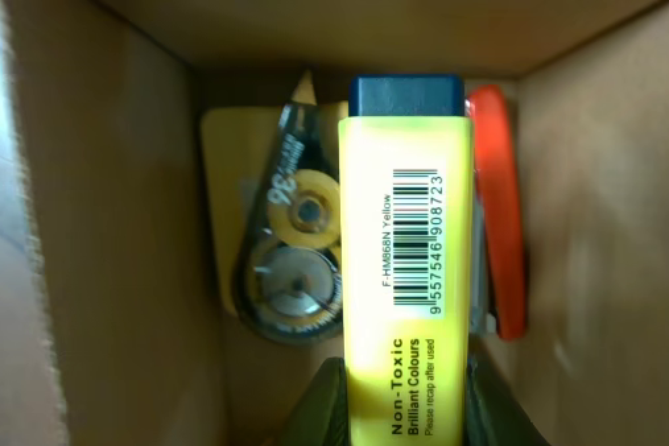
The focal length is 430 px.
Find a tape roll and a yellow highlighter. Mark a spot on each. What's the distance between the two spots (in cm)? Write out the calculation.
Tape roll: at (302, 218), depth ≈ 15.3 cm
Yellow highlighter: at (405, 132), depth ≈ 7.3 cm
Offset across the image ≈ 3.7 cm
Depth offset = 15.3 - 7.3 = 8.0 cm
Total distance = √(offset across the image² + depth offset²) = √(3.7² + 8.0²) = 8.8 cm
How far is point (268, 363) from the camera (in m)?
0.185
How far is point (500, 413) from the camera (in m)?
0.067
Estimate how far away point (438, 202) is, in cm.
7.6
